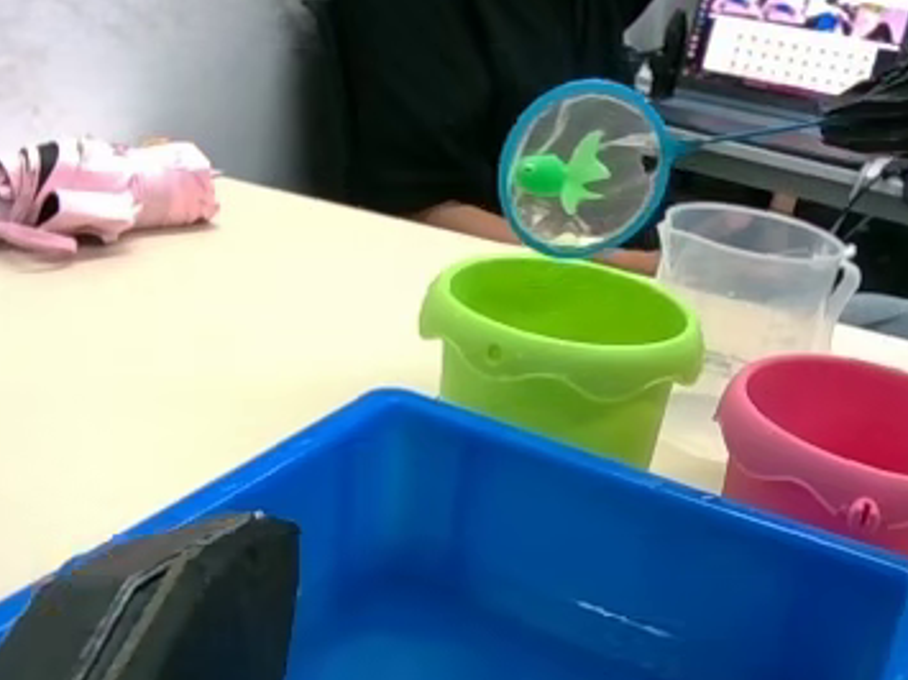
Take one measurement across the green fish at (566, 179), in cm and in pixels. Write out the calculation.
Physical span ≈ 3.9 cm
Endpoints: (530, 193), (602, 166)
Span in the image = √((602 − 530)² + (193 − 166)²) = 77 px
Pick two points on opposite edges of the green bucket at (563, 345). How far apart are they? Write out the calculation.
Physical span ≈ 9.9 cm
Endpoints: (428, 299), (672, 383)
Span in the image = √((672 − 428)² + (383 − 299)²) = 258 px
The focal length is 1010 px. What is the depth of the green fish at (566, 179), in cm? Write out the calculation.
Distance = focal length × physical span / span in the image = 1010 × 3.9 / 77 = 51.2 cm
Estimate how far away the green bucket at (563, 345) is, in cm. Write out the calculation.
Distance = focal length × physical span / span in the image = 1010 × 9.9 / 258 = 38.8 cm
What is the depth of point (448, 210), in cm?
101.8
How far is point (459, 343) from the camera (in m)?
0.378
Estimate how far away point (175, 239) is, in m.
0.701
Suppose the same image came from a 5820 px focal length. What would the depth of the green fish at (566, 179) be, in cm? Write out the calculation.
Distance = focal length × physical span / span in the image = 5820 × 3.9 / 77 = 294.8 cm
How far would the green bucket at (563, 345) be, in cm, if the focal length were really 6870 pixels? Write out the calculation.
Distance = focal length × physical span / span in the image = 6870 × 9.9 / 258 = 263.6 cm
